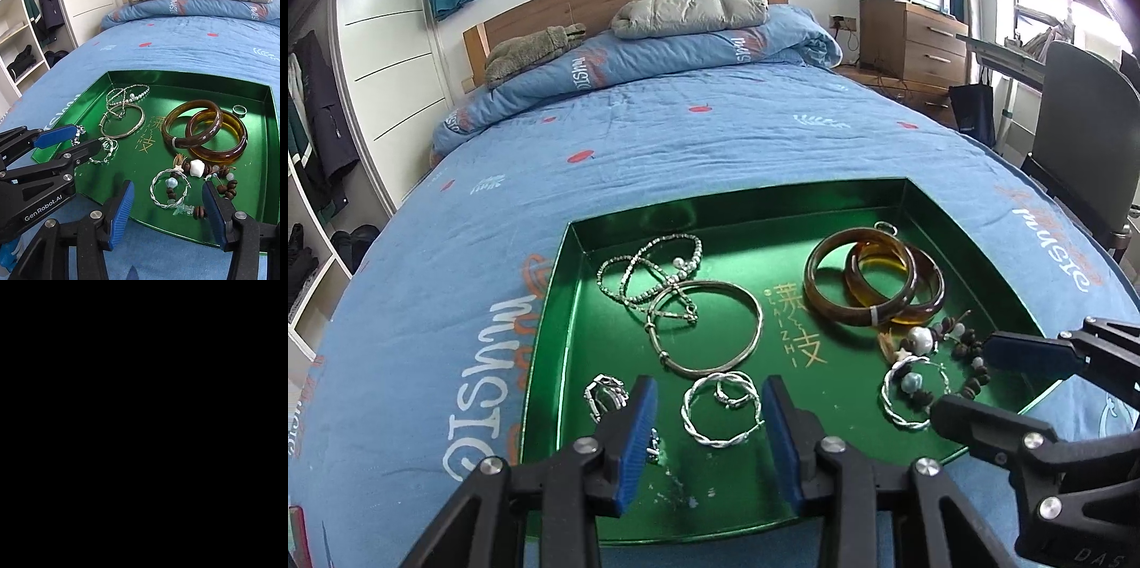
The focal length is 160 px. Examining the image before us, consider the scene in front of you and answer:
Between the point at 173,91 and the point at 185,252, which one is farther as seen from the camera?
the point at 173,91

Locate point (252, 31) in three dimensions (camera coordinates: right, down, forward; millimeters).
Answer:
(481, -506, 471)

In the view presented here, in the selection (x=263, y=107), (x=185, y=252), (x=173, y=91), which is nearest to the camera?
(x=185, y=252)

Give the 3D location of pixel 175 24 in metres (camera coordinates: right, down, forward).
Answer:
(0.155, -0.592, 0.655)

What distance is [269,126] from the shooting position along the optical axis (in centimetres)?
15.2

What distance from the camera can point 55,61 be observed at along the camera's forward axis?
1.25m

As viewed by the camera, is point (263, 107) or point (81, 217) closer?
point (81, 217)

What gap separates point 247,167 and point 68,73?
22.70 inches

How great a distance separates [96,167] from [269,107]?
241 mm

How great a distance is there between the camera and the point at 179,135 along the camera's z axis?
0.638 ft

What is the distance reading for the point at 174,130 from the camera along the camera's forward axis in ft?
0.66

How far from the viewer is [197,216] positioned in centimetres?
12.9

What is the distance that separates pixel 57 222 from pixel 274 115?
0.745 ft

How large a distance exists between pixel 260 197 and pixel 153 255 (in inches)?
4.66

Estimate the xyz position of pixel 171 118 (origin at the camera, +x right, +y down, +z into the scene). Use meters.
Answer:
(0.040, -0.028, 0.204)

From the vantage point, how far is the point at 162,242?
0.12 meters

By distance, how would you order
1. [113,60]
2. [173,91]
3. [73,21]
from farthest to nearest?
[73,21]
[113,60]
[173,91]

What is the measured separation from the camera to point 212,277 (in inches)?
3.54

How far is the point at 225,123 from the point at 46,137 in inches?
8.48

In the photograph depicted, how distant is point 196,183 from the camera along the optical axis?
15.0cm

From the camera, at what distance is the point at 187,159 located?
6.60 inches

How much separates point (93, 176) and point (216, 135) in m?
0.16

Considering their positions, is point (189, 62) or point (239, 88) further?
point (189, 62)
